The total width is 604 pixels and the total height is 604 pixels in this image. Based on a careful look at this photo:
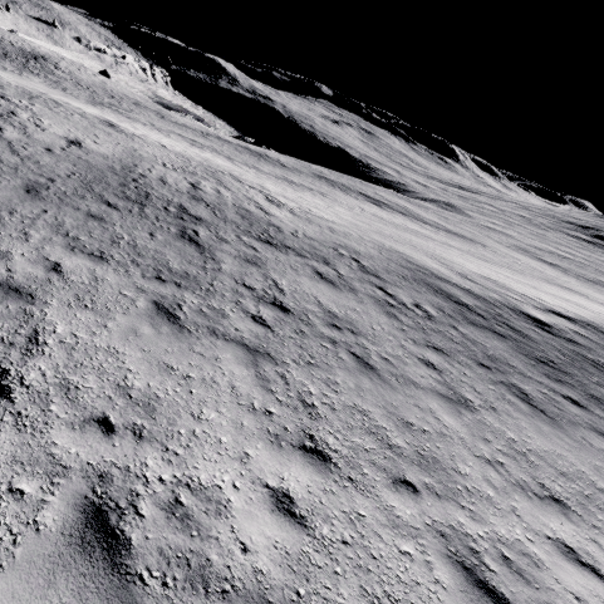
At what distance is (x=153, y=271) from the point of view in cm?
842

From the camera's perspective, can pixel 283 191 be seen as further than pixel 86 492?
Yes

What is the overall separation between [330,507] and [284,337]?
3.66 meters

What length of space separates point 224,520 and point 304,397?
268 centimetres

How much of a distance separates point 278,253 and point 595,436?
28.7ft

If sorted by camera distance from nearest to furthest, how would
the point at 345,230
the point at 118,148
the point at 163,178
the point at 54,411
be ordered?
the point at 54,411 < the point at 163,178 < the point at 118,148 < the point at 345,230

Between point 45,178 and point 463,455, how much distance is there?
11.9m

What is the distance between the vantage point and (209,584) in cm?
370

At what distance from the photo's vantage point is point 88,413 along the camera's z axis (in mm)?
4706

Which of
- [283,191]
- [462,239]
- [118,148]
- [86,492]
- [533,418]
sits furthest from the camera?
[462,239]

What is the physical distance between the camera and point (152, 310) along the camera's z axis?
23.4ft

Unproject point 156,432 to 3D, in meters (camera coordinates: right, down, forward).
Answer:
(-1.79, 1.57, 4.90)

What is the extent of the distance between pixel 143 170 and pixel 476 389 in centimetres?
1335

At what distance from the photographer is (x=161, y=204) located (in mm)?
12218

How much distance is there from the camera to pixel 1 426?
4.10 meters

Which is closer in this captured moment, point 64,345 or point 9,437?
point 9,437

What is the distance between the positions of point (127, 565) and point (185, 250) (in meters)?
7.50

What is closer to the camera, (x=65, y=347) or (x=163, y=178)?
(x=65, y=347)

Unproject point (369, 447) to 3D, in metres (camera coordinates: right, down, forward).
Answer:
(0.97, 2.13, 6.33)

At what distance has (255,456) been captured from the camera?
5248mm

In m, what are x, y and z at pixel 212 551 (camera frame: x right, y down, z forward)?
(-0.86, 2.34, 3.96)

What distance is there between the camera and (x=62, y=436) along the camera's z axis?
14.1ft

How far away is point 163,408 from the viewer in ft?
17.3
